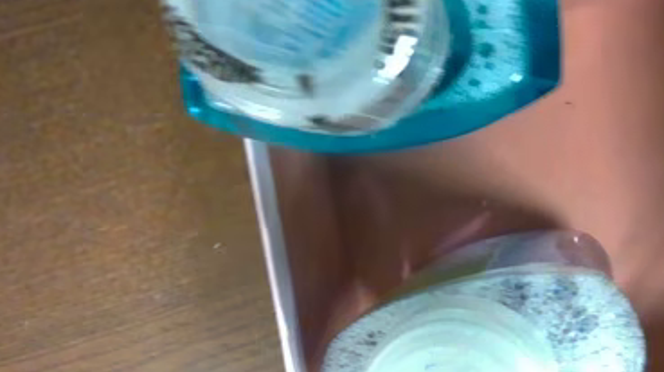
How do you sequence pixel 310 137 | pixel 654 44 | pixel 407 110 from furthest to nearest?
pixel 654 44 → pixel 310 137 → pixel 407 110

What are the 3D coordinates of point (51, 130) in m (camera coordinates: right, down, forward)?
(-0.120, -0.024, 0.278)

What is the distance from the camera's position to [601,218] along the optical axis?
0.735 ft

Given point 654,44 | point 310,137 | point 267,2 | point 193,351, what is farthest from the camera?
point 193,351

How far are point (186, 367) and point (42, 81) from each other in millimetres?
139

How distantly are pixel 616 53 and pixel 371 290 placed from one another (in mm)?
139

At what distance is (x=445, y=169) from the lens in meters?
0.24

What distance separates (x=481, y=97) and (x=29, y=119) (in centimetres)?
23.6

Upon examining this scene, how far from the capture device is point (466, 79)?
0.339 feet

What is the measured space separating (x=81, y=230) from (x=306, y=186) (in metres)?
0.12

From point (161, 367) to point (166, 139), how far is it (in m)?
0.10

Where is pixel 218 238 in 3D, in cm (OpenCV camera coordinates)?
(-4.7, 2.3, 26.3)

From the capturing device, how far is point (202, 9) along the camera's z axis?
7.0cm

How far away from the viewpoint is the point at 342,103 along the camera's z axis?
0.223ft

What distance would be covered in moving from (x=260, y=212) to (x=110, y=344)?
155 millimetres

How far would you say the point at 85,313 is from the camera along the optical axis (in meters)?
0.28

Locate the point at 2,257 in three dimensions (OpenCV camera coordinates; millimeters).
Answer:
(-145, 33, 287)

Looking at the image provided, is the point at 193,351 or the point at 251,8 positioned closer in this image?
the point at 251,8

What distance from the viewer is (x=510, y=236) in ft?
0.77

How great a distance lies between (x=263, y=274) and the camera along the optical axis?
10.22 inches

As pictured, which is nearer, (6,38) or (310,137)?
(310,137)

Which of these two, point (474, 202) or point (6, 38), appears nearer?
point (474, 202)

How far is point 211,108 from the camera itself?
0.12 meters
